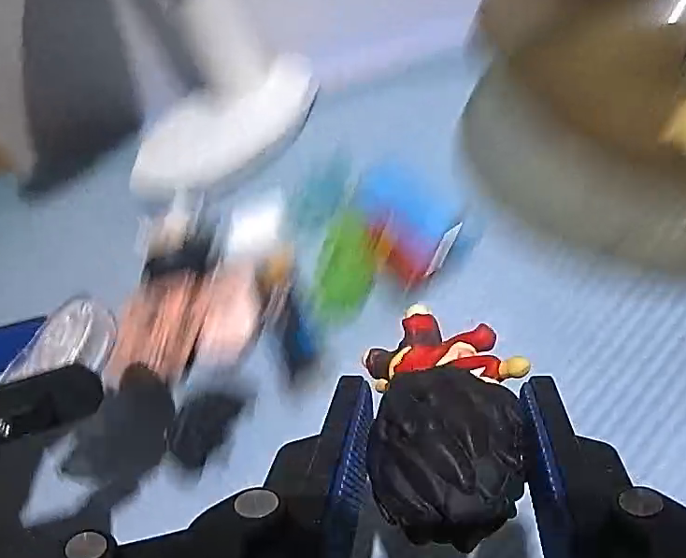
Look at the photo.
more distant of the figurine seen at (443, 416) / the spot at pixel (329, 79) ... The spot at pixel (329, 79).
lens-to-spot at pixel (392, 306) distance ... 258 mm.
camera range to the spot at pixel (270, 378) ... 260 mm.
